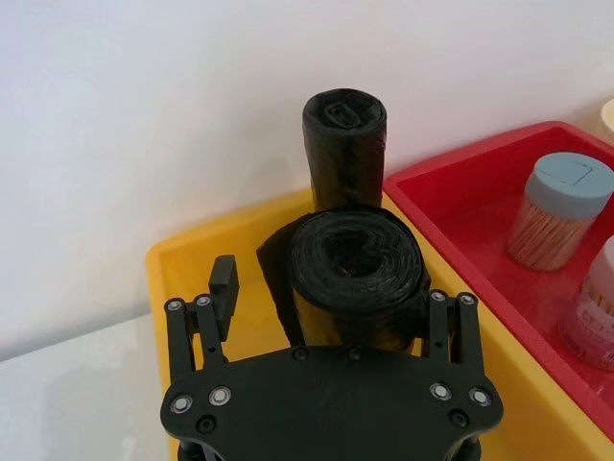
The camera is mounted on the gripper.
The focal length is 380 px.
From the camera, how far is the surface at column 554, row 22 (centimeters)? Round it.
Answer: 28 centimeters.
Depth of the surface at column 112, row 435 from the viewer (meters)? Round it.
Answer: Estimated at 0.25 meters.
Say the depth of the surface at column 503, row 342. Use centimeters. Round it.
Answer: Somewhere near 20 centimeters.
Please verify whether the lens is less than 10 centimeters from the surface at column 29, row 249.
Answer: No.
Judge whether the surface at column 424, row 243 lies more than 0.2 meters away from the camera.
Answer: Yes.
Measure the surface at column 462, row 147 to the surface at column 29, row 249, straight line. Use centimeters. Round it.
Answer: The distance is about 35 centimeters.
